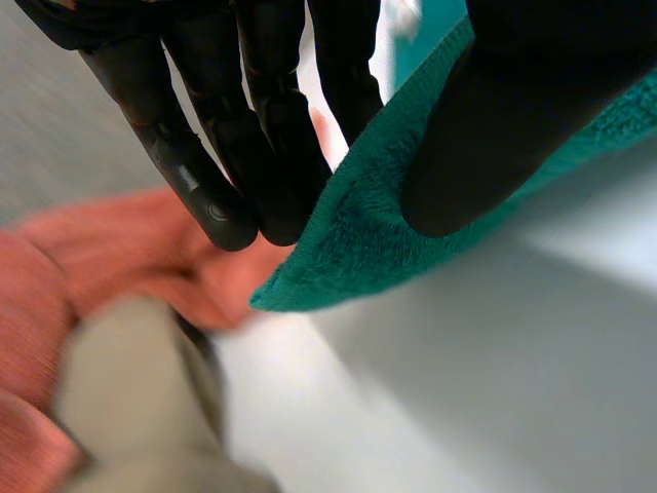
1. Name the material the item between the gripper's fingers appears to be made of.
Soft, fuzzy fabric
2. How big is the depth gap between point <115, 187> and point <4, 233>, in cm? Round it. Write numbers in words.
Twenty-four centimetres
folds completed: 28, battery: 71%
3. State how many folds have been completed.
28 folds
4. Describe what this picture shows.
A black robotic hand holds the corner of a teal fuzzy cloth above a white surface, with blurry orange-red fabric and a beige item off to the left.
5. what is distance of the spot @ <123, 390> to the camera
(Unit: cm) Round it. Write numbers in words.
Twenty-two centimetres
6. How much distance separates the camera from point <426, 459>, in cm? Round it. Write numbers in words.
Fifteen centimetres
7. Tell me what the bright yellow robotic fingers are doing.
The fingers are black, not yellow; they're holding a cloth.
